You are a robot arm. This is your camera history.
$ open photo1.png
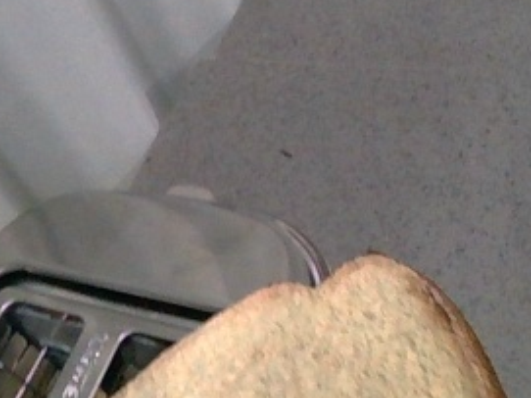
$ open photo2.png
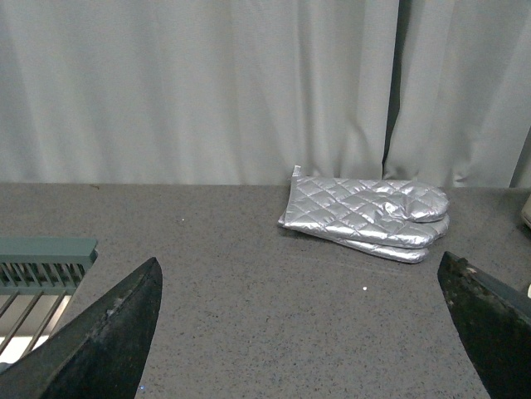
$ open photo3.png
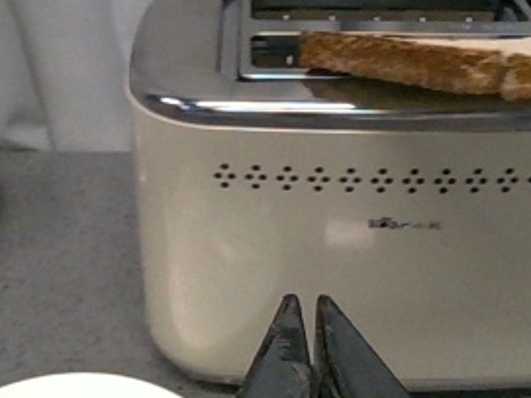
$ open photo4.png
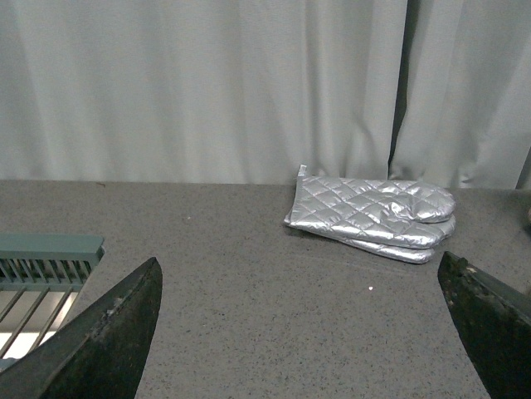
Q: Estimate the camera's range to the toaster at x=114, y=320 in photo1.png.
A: It's about 27.3 centimeters away.
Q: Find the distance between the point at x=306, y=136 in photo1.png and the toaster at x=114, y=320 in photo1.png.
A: Just about 29.7 centimeters.
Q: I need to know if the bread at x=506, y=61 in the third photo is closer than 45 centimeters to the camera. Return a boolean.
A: true
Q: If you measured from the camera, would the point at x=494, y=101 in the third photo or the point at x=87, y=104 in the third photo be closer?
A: Looks like the point at x=494, y=101 in the third photo.
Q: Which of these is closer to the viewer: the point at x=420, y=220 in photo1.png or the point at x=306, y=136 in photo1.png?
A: That would be the point at x=420, y=220 in photo1.png.
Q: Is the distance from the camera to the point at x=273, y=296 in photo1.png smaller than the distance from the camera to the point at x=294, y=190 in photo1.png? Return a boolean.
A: true
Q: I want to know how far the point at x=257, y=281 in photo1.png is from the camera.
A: About 26.3 centimeters.
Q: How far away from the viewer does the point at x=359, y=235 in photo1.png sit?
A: The depth is 48.2 centimeters.
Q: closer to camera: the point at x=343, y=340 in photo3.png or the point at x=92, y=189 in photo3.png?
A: the point at x=343, y=340 in photo3.png
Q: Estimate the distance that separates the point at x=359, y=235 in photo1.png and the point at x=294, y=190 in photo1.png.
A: I get 6.1 centimeters.
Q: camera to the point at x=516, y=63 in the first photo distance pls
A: Around 52.4 centimeters.
